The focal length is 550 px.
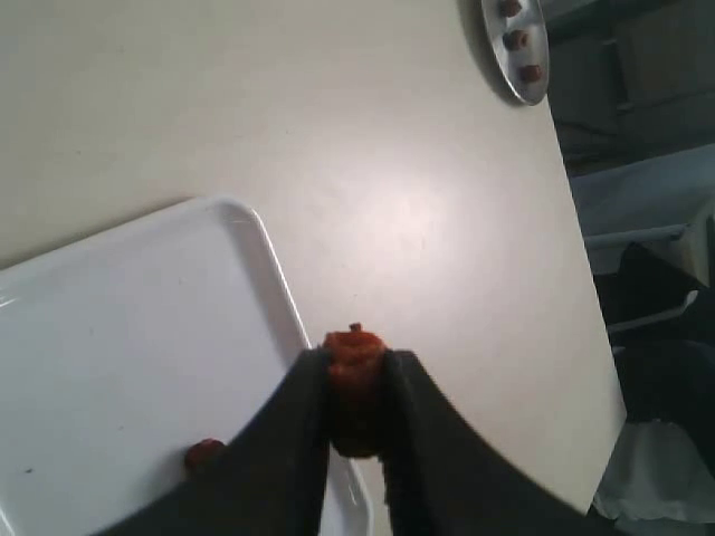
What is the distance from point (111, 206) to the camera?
28.2 centimetres

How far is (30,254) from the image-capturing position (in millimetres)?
251

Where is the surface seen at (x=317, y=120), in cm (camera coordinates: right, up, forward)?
(-2.8, 9.1, 40.8)

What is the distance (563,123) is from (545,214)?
1.912 meters

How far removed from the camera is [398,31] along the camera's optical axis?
20.01 inches

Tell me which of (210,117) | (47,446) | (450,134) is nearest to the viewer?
(47,446)

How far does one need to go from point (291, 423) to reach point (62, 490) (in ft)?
0.714

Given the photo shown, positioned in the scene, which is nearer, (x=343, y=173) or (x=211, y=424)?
(x=211, y=424)

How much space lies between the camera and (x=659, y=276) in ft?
3.826

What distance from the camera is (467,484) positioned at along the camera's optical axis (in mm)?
69

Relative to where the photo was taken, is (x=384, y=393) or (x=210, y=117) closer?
(x=384, y=393)

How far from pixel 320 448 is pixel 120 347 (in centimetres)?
21.2

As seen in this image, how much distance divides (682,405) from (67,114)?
0.889m

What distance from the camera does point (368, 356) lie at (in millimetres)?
114

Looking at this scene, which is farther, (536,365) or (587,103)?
(587,103)

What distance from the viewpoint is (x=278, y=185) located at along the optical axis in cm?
36.9

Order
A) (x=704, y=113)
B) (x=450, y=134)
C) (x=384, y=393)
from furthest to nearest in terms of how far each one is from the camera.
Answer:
1. (x=704, y=113)
2. (x=450, y=134)
3. (x=384, y=393)

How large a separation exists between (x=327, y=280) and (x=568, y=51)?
10.493ft

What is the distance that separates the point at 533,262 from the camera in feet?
2.180

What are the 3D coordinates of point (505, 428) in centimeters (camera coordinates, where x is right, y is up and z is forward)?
(15.1, -18.8, 55.9)

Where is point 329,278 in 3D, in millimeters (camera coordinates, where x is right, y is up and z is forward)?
(-19, -26, 394)

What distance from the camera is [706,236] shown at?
164.1cm

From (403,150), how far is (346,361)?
392 mm
